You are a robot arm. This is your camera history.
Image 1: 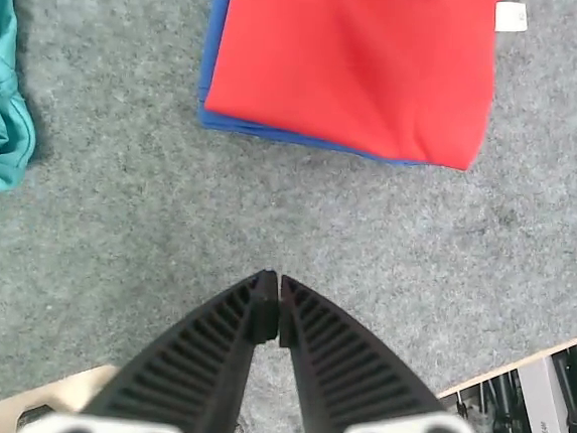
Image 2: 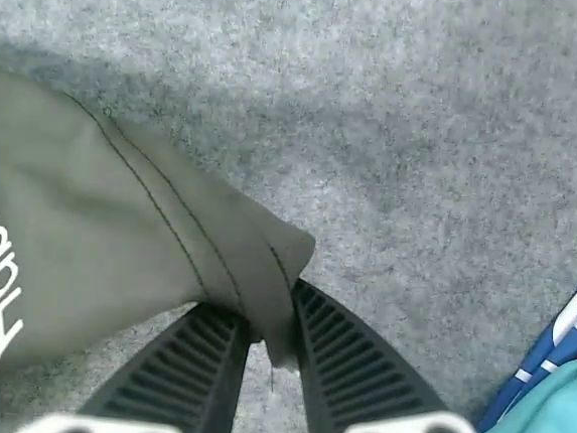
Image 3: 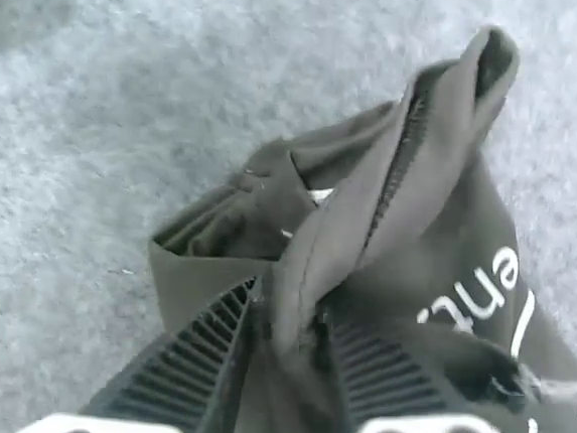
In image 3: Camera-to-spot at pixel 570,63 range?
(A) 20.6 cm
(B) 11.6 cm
A
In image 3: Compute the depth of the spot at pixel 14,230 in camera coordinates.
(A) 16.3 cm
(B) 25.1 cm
A
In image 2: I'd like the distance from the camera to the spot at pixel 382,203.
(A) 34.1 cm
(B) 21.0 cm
B
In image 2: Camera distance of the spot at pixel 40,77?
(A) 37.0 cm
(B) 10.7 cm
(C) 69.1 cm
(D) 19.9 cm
D
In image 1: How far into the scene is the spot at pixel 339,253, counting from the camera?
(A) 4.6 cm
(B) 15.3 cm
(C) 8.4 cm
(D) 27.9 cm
D
